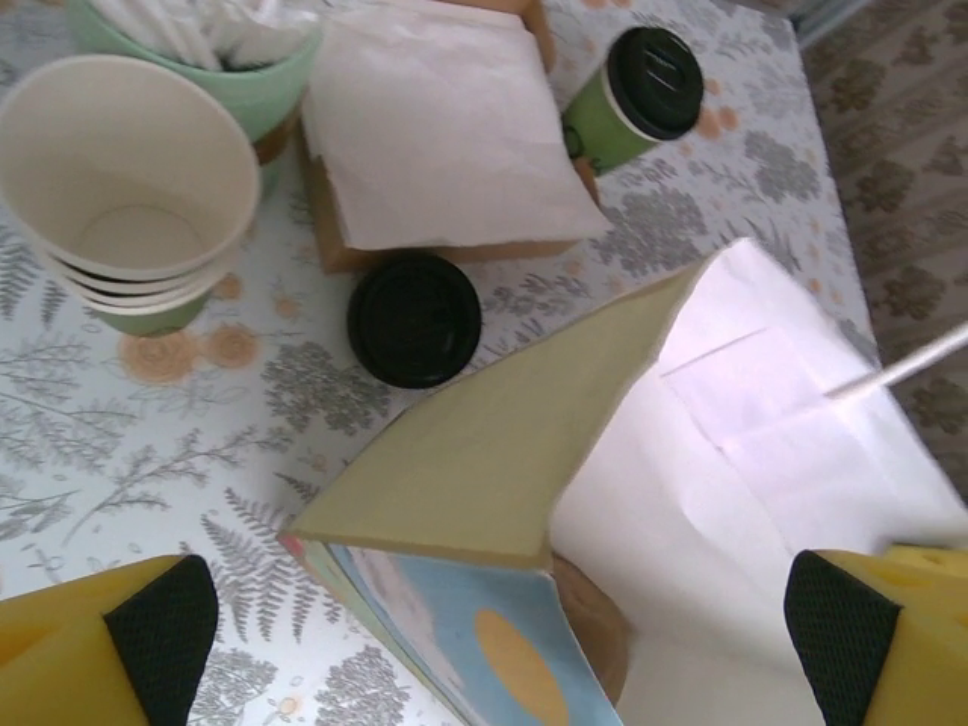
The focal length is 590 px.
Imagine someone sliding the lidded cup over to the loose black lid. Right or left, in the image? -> left
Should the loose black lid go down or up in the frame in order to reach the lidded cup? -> up
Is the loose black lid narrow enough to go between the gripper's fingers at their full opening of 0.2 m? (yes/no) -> yes
